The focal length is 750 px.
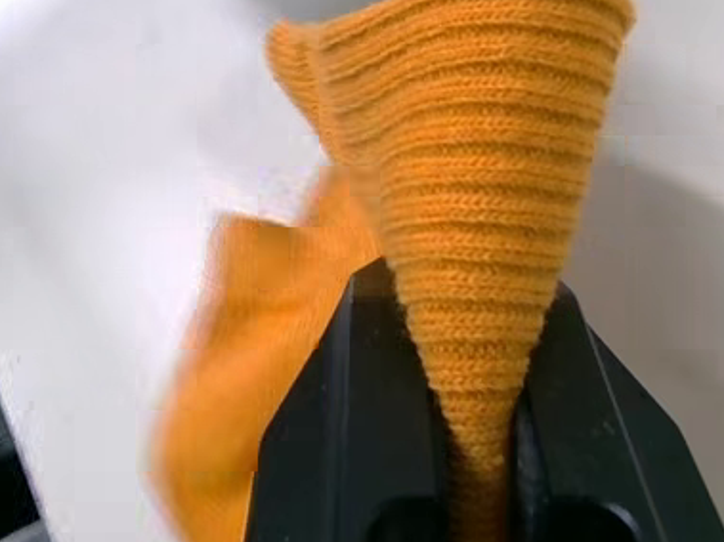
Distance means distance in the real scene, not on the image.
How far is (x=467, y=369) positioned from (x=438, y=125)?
0.021m

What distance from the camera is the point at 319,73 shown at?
0.081 meters

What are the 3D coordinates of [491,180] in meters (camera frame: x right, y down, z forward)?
(0.011, -0.008, 0.065)

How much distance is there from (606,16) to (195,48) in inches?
7.07

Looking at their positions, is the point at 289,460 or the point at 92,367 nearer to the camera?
the point at 289,460

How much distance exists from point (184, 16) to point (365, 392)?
201 mm

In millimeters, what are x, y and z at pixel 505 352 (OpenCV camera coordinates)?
(12, 7, 65)

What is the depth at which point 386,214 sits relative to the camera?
72 millimetres

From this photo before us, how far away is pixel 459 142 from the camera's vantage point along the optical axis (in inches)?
2.56

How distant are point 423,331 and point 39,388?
0.160 meters

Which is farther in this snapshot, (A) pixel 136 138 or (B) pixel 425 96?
(A) pixel 136 138

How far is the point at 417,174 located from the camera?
6.8 cm

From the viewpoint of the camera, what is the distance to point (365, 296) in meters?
0.075

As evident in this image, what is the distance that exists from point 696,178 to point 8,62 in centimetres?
25.1

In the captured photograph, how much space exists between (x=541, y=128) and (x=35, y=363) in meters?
0.176

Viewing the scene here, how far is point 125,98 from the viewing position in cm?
23.1

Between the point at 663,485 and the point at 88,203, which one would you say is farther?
the point at 88,203

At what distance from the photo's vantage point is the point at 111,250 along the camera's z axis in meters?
0.206

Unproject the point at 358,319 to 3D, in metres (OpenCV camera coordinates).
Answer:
(0.000, 0.004, 0.072)

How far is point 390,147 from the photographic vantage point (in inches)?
2.78

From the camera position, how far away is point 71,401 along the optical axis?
19.1 cm
